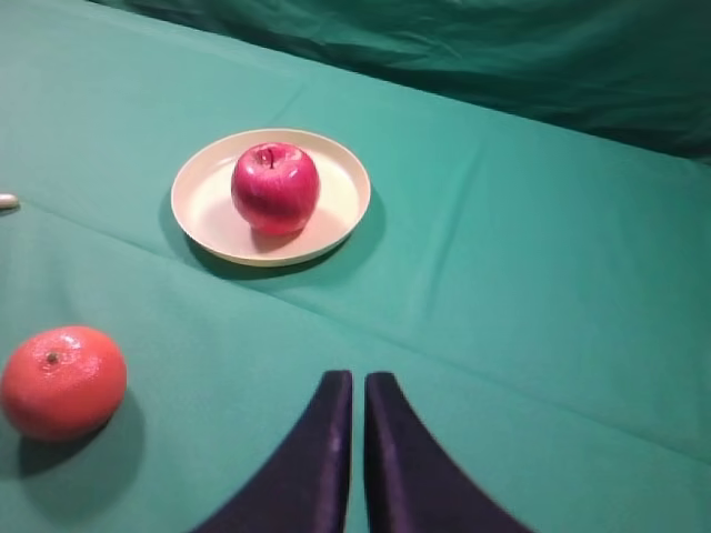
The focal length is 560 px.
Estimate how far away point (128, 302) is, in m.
0.457
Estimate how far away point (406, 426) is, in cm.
9.4
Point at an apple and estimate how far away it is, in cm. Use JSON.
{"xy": [274, 177], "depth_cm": 45.5}
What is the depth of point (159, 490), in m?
0.359
